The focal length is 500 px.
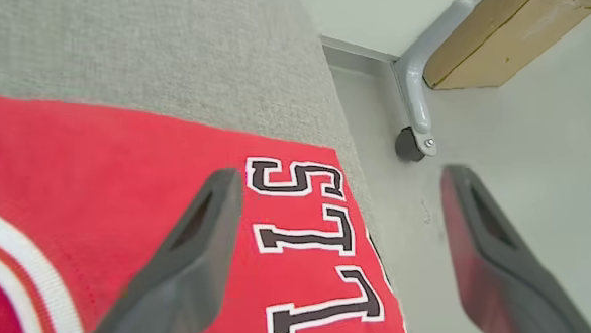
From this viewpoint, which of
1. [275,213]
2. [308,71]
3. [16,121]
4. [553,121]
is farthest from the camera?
[553,121]

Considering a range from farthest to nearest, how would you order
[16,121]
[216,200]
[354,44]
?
1. [354,44]
2. [16,121]
3. [216,200]

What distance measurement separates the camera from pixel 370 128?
36.65 inches

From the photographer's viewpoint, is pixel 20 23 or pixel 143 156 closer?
pixel 143 156

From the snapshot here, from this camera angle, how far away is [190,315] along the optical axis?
82 mm

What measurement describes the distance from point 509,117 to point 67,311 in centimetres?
121.2

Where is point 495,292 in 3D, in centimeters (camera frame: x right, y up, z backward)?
(3.1, -2.0, -7.8)

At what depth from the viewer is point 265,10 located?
1.064 ft

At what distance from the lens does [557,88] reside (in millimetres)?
1397

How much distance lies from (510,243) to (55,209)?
5.12 inches

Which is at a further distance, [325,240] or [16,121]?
[325,240]

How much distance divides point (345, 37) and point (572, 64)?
106.1 cm

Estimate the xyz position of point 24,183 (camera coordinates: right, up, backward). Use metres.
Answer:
(-0.081, -0.005, -0.154)

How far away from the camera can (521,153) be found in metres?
1.14

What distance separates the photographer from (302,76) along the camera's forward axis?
30.9 cm

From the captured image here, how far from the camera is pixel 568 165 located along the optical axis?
1.22m

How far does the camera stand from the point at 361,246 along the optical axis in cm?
22.9

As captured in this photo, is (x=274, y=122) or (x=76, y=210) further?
(x=274, y=122)

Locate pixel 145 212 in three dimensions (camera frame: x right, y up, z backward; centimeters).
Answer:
(-5.0, -1.5, -17.1)

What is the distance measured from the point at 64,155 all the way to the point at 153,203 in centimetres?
3.2

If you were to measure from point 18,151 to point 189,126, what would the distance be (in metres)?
0.07

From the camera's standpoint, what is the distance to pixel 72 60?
0.22m

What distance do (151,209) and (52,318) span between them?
0.05 m
